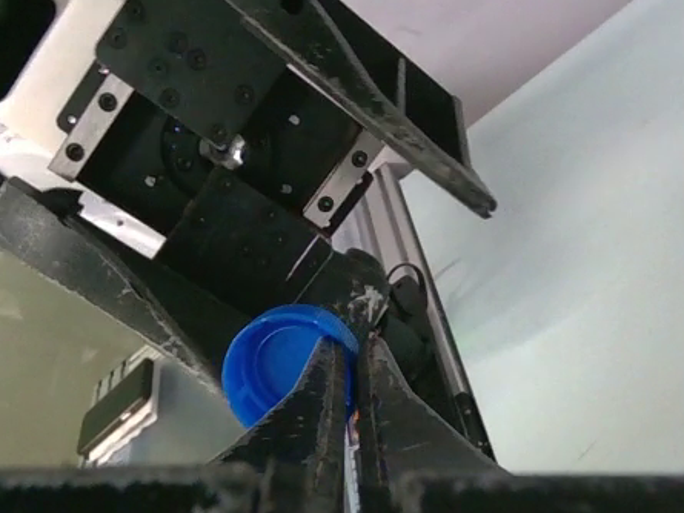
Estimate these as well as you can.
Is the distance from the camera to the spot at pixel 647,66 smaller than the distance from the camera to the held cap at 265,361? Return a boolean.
false
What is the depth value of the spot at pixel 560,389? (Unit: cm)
48.0 cm
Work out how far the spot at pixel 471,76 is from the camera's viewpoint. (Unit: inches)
30.0 in
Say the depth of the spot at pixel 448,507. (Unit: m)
0.033 m
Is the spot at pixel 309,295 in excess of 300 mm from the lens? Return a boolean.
false
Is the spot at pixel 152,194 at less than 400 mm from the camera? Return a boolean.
true
